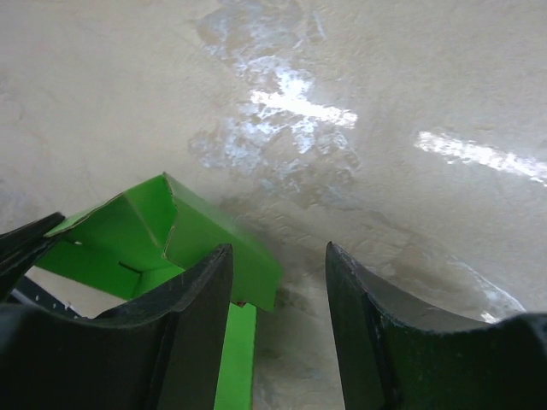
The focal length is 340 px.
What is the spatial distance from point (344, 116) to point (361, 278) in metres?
0.123

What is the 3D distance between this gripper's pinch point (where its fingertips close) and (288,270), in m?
0.071

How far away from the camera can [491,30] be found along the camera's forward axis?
0.538 ft

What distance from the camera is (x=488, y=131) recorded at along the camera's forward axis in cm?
16.6

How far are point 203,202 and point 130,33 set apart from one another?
18.7cm

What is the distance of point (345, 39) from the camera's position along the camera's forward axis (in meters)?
0.194

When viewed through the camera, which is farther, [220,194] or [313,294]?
[220,194]

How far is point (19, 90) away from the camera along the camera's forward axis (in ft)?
1.097

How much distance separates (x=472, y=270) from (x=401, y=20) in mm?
139

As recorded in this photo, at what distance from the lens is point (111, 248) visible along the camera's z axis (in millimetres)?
231

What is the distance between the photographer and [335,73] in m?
0.198

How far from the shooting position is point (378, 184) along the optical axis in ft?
0.625

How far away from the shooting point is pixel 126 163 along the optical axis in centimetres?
27.5

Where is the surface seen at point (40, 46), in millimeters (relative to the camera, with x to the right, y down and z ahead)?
(-228, -156, 316)

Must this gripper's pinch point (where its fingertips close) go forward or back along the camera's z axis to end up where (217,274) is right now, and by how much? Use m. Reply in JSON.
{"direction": "back", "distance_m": 0.035}

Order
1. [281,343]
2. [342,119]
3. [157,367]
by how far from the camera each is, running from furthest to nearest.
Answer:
[281,343], [342,119], [157,367]

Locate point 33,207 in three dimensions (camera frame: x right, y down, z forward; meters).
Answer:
(-0.247, -0.003, 0.333)

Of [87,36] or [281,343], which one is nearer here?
[281,343]

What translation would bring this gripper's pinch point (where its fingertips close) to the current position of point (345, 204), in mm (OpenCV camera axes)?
(40, -21, 50)

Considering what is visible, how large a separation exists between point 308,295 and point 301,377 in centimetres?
5.5

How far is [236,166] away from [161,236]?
0.307ft

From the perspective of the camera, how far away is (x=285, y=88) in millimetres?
212

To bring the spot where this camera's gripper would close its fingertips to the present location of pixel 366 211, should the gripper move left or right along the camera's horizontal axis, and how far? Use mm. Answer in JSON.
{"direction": "right", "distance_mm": 51}

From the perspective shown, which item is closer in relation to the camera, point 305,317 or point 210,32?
point 305,317

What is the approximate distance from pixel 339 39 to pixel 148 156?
165 mm

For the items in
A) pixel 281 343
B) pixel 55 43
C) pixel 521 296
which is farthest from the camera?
pixel 55 43

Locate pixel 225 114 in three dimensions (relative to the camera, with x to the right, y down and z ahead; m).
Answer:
(-0.038, -0.066, 0.232)
